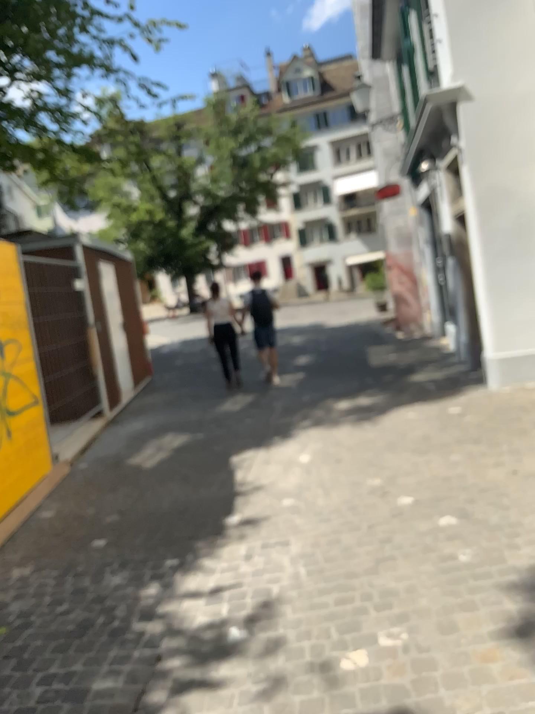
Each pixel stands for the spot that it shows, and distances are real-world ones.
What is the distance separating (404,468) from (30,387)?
3070 millimetres

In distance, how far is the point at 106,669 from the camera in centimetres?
254

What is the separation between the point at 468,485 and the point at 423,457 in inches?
27.7

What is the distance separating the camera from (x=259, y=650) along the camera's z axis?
2.45 m

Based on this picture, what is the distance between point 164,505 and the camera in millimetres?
4457

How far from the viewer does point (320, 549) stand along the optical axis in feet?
10.6

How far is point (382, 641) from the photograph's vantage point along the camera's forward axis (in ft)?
7.58

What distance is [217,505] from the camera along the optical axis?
4.30m

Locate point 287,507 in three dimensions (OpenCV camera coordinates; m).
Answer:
(0.12, 1.01, 3.99)

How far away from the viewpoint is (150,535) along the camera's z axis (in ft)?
12.8

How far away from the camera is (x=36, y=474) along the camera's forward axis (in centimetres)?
496

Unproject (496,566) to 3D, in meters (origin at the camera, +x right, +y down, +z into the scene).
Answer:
(1.00, 0.93, 2.66)

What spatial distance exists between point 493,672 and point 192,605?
145 cm

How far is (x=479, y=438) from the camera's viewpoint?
449 cm

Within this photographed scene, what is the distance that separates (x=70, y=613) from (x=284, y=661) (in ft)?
4.17

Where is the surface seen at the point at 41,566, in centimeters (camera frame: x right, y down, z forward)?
(-136, 127, 362)
